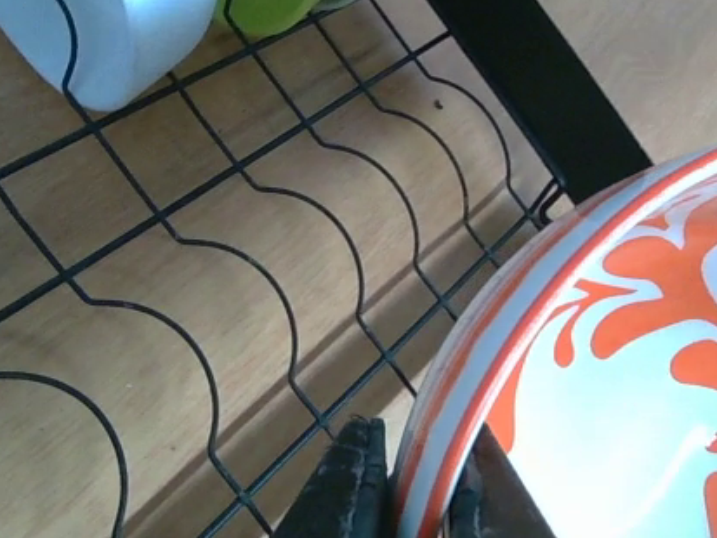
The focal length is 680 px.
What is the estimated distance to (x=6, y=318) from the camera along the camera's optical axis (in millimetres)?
227

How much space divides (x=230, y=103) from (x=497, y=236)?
0.466 ft

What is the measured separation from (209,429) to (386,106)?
0.546 ft

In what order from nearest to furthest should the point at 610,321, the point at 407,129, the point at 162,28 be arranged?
the point at 610,321
the point at 162,28
the point at 407,129

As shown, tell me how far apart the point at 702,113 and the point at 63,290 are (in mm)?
414

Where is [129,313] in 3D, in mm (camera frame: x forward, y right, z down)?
(246, -80, 15)

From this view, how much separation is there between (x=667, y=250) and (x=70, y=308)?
195 mm

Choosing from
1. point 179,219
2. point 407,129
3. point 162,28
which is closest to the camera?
point 162,28

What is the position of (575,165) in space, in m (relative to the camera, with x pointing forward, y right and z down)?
(0.323, 0.106, -0.050)

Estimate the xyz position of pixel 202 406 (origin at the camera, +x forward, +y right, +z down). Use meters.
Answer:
(0.249, -0.055, 0.048)

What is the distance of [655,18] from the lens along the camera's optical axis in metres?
0.453

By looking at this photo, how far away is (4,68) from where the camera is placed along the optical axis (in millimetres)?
247

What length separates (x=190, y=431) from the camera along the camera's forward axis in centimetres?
24.6

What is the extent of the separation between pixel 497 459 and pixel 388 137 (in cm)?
25.2

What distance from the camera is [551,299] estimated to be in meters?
0.079

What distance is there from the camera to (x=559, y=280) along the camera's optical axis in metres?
0.079

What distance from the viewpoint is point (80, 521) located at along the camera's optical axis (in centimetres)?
22.4

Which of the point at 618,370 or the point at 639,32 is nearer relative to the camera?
the point at 618,370

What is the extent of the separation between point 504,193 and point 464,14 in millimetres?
91

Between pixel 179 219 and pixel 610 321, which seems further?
pixel 179 219

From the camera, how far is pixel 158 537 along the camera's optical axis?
23.3 cm

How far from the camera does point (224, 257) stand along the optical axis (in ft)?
0.876

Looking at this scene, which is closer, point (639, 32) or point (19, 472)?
point (19, 472)
